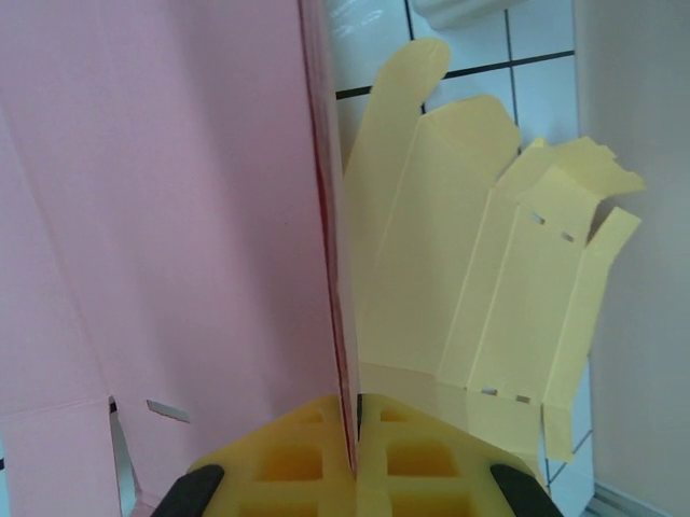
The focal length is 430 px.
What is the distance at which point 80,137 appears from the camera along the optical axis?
0.135m

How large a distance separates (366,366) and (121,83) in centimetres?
17.4

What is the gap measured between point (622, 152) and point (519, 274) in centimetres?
17.0

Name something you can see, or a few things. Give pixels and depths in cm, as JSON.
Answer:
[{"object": "pink sheet", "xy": [162, 215], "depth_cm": 13.7}]

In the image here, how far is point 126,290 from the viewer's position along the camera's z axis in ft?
0.485

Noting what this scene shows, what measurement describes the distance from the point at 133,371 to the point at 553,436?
1.167ft

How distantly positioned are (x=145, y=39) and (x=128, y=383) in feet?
0.387

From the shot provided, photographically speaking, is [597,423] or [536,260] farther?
[597,423]

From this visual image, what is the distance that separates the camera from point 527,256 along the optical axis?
0.343 metres

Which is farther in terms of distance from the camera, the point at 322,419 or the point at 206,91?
the point at 206,91

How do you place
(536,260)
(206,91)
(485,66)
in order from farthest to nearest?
(536,260), (485,66), (206,91)

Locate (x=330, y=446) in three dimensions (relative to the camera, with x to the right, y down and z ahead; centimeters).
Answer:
(-0.2, 2.9, 6.8)

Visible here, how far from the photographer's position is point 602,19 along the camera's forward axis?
0.365 m

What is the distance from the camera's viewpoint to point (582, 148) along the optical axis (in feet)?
1.030

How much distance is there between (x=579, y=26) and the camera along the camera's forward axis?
1.212 feet

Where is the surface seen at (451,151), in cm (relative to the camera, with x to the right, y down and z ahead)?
(6.6, -6.9, 26.4)

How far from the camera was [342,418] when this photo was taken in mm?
78

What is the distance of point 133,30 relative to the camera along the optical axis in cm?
12.5
